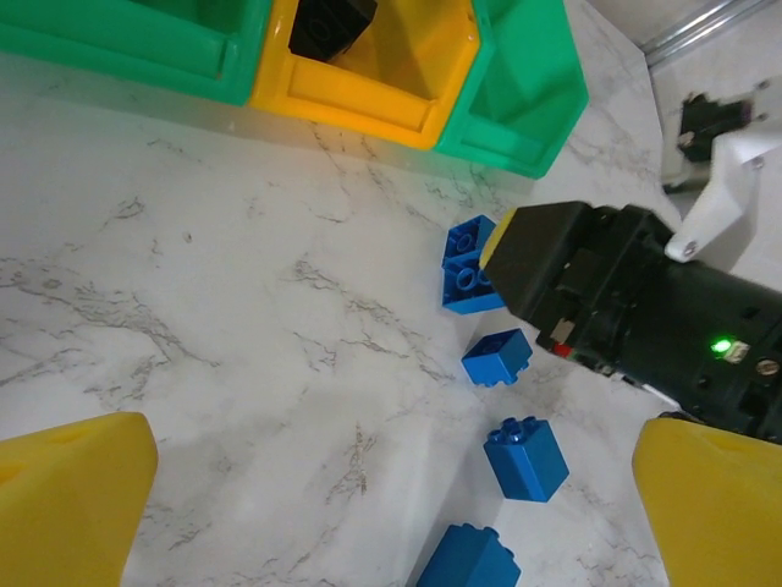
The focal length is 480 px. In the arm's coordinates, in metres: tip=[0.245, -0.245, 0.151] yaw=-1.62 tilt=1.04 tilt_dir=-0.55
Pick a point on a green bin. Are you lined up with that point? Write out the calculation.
Green bin: pixel (197, 48)
Going straight down, the gripper lands at: (181, 446)
Gap right in the image ~ -0.032 m, after correcting for the viewing angle (in raw pixels, the point is right of the landing spot)
Gap up in the image ~ 0.159 m
Image right, in the arm's axes = (cos(yaw), sin(yaw)) = (cos(-1.62), sin(-1.62)) = (-0.049, -0.999)
Image up, in the arm's axes = (-sin(yaw), cos(yaw)) = (0.999, -0.049)
Move = gap right * image right + gap up * image up = -0.032 * (-0.049, -0.999) + 0.159 * (0.999, -0.049) = (0.160, 0.024) m
Target = tip + move = (0.245, -0.245) + (0.160, 0.024) = (0.405, -0.221) m
Length of the move = sqrt(0.160**2 + 0.024**2) = 0.162 m
Lined up (within 0.02 m)? 0.162 >= 0.02, so no
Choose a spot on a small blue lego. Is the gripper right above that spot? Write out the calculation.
Small blue lego: pixel (501, 355)
Going straight down, the gripper lands at: (181, 446)
Gap right in the image ~ 0.168 m
Gap up in the image ~ 0.058 m
Image right, in the arm's axes = (cos(yaw), sin(yaw)) = (cos(-1.62), sin(-1.62)) = (-0.049, -0.999)
Image up, in the arm's axes = (-sin(yaw), cos(yaw)) = (0.999, -0.049)
Move = gap right * image right + gap up * image up = 0.168 * (-0.049, -0.999) + 0.058 * (0.999, -0.049) = (0.050, -0.171) m
Target = tip + move = (0.245, -0.245) + (0.050, -0.171) = (0.295, -0.416) m
Length of the move = sqrt(0.050**2 + (-0.171)**2) = 0.178 m
Lined up (within 0.02 m)? 0.178 >= 0.02, so no
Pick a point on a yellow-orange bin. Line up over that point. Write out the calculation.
Yellow-orange bin: pixel (381, 94)
Going straight down, the gripper lands at: (181, 446)
Gap right in the image ~ 0.062 m
Gap up in the image ~ 0.184 m
Image right, in the arm's axes = (cos(yaw), sin(yaw)) = (cos(-1.62), sin(-1.62)) = (-0.049, -0.999)
Image up, in the arm's axes = (-sin(yaw), cos(yaw)) = (0.999, -0.049)
Move = gap right * image right + gap up * image up = 0.062 * (-0.049, -0.999) + 0.184 * (0.999, -0.049) = (0.181, -0.071) m
Target = tip + move = (0.245, -0.245) + (0.181, -0.071) = (0.426, -0.316) m
Length of the move = sqrt(0.181**2 + (-0.071)**2) = 0.194 m
Lined up to begin with (within 0.02 m)? 0.194 >= 0.02, so no
